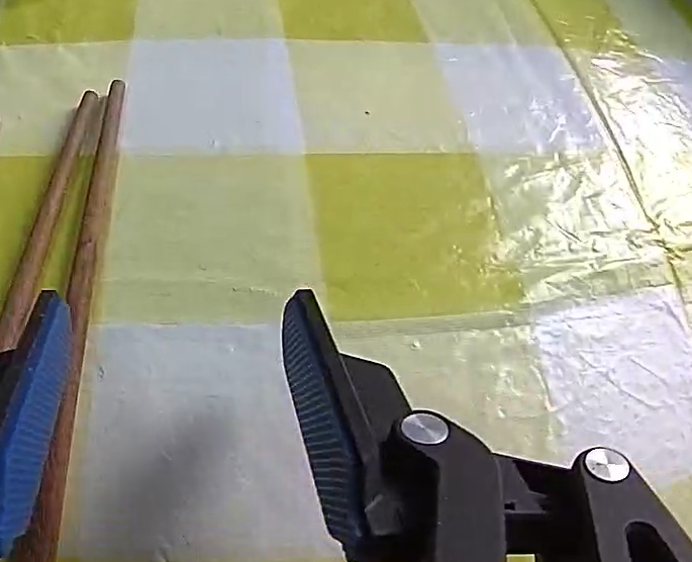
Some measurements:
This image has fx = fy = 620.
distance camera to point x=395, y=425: 9 cm
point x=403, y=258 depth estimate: 17 cm
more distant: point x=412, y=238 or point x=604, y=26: point x=604, y=26
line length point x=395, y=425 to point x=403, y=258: 9 cm
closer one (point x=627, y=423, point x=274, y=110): point x=627, y=423
